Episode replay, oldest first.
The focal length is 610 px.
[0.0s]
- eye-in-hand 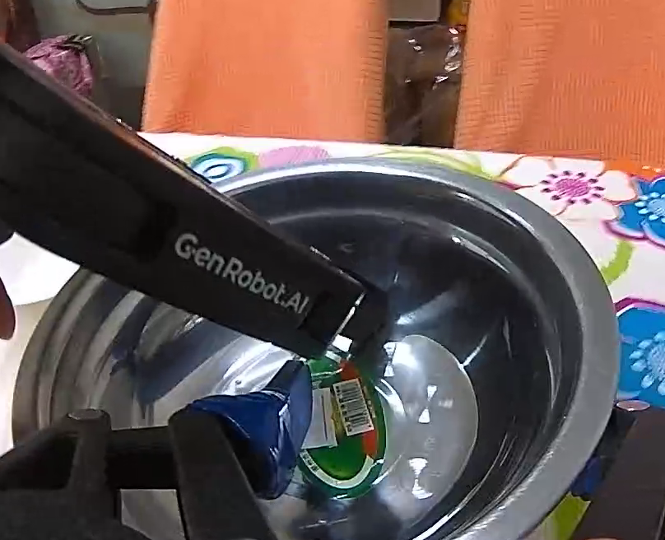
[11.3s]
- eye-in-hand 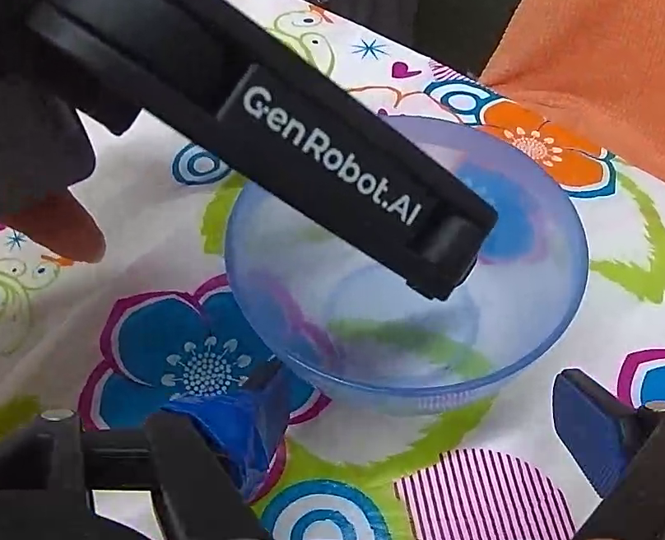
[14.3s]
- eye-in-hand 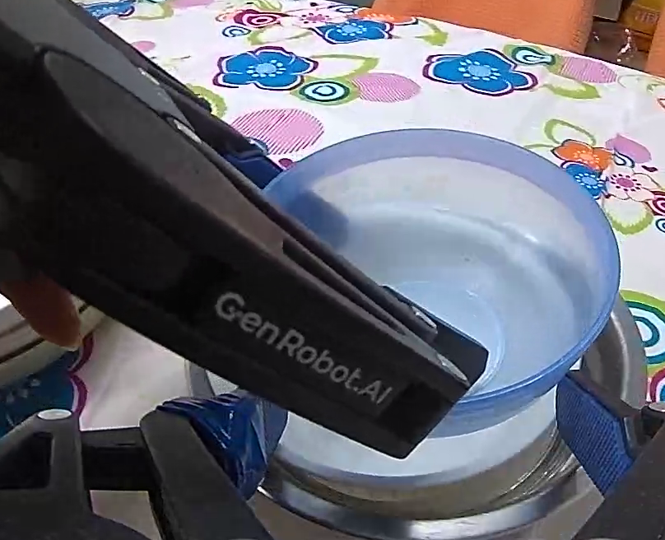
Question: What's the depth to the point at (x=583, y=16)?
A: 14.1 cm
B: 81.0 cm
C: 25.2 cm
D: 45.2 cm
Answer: B

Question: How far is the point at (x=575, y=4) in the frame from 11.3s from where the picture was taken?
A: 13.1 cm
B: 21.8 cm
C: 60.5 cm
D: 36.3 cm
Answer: C

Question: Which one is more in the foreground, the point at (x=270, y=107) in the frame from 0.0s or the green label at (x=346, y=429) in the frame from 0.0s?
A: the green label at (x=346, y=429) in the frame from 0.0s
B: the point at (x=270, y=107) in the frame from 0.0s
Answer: A

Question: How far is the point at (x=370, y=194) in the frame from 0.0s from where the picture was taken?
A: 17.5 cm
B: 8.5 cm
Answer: A

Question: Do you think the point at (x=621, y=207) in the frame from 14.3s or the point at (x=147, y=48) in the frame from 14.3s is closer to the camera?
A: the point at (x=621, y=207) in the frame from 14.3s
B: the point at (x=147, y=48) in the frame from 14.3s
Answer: A

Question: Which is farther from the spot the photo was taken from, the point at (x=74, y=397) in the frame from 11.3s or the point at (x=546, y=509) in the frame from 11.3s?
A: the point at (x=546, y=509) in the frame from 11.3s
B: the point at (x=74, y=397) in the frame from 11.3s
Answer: B

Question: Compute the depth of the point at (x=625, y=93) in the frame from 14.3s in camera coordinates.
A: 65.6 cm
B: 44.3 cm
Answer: B

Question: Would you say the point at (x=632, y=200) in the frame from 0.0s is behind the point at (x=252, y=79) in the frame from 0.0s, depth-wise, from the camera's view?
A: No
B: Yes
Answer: A

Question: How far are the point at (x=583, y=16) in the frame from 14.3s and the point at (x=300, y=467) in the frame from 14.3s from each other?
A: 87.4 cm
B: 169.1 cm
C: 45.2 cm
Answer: A

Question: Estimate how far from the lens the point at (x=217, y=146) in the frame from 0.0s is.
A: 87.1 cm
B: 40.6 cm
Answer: B

